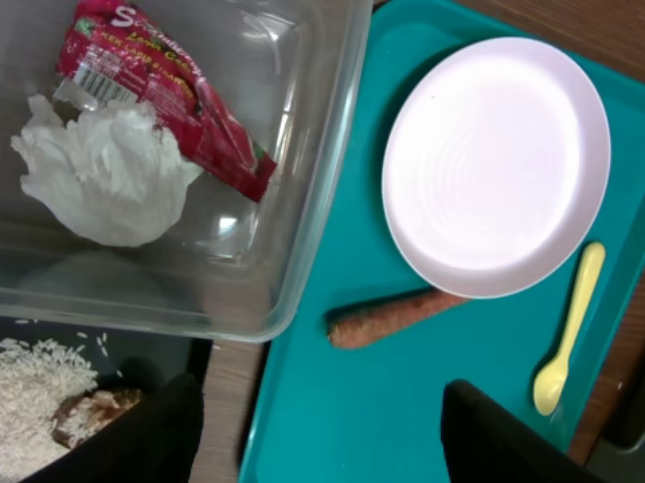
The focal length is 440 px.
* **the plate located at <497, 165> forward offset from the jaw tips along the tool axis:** 10.0 inches
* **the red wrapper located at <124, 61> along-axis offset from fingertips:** 7.6 inches
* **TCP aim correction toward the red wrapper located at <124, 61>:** 4.4 inches left / 2.2 inches up
